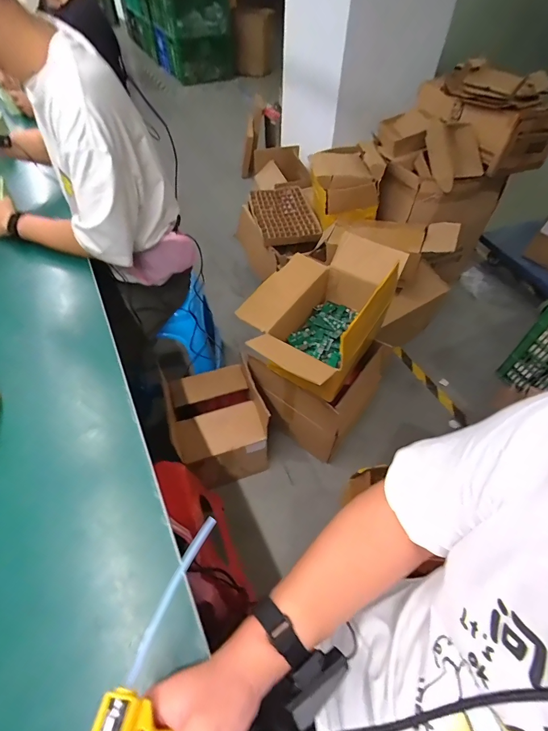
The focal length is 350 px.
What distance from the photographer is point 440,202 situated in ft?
4.74

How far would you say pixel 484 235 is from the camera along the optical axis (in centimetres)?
187.0

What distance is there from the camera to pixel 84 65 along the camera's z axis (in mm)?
612

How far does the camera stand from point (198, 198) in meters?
2.08

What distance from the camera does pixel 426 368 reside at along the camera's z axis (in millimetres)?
1520

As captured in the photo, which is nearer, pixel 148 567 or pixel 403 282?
pixel 148 567

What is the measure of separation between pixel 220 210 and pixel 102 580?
199.0 cm

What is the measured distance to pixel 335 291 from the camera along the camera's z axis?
1.15 metres

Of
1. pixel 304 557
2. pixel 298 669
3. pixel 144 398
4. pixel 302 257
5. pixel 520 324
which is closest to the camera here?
pixel 298 669

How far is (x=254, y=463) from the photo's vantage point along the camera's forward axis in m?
1.14

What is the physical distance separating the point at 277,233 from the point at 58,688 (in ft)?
5.26

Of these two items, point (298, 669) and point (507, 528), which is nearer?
point (507, 528)

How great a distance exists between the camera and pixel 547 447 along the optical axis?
8.67 inches

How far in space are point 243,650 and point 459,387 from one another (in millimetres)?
1431

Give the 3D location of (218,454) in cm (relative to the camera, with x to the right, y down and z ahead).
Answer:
(-16.5, 26.2, 101.6)

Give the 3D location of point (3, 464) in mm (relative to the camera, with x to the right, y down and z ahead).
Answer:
(-505, 184, 645)

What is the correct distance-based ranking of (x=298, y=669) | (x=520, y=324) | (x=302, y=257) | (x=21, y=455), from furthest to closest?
(x=520, y=324), (x=302, y=257), (x=21, y=455), (x=298, y=669)

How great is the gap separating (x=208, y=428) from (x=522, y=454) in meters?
0.90

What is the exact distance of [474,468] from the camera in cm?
29.7

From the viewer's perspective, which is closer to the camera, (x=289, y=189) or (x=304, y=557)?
(x=304, y=557)

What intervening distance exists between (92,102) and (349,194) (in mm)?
1083

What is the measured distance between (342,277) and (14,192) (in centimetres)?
109.7

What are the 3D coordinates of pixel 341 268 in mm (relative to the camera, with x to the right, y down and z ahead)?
(213, -305, 1081)
